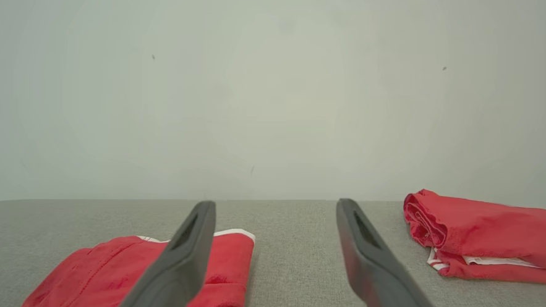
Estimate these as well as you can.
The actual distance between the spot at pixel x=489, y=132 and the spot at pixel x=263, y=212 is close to 19.1 inches.
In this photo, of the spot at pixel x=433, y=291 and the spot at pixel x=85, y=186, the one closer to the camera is the spot at pixel x=433, y=291.
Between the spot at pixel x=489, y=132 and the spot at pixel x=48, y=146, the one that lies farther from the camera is the spot at pixel x=48, y=146.
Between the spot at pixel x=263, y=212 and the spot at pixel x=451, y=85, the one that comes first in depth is the spot at pixel x=263, y=212.
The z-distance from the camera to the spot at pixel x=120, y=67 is 26.6 inches.
